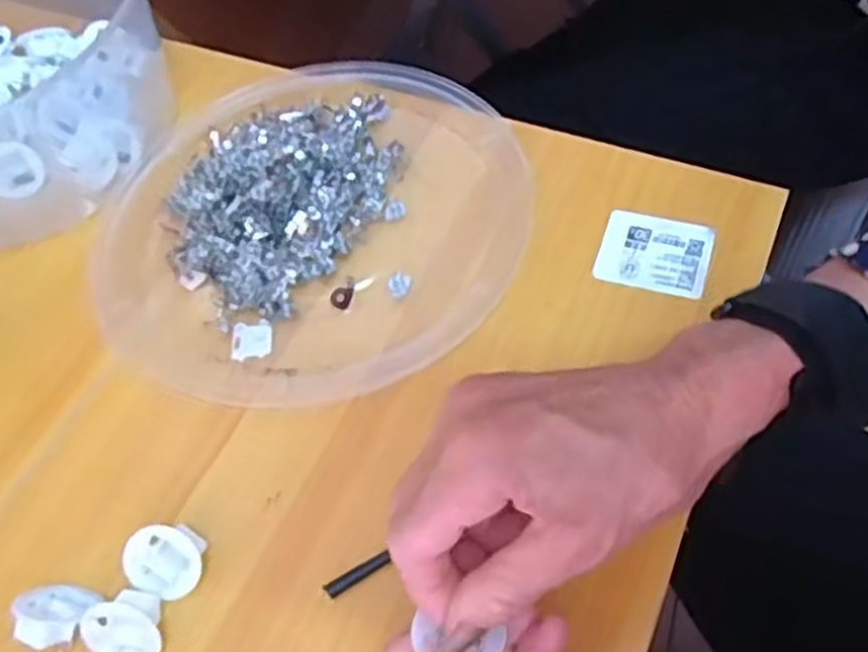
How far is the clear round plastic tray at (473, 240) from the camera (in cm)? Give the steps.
Opposite edges: (98, 231), (531, 228)
Actual span ≈ 24.8 cm
Span in pixels = sqrt((531 - 98)^2 + (231 - 228)^2) = 433 px
Focal length ≈ 800 px
Depth = focal length * actual span / span in pixels = 800 * 24.8 / 433 = 45.8 cm
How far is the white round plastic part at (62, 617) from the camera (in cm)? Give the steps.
Opposite edges: (13, 601), (102, 600)
Actual span ≈ 3.8 cm
Span in pixels = sqrt((102 - 13)^2 + (601 - 600)^2) = 89 px
Depth = focal length * actual span / span in pixels = 800 * 3.8 / 89 = 34.2 cm
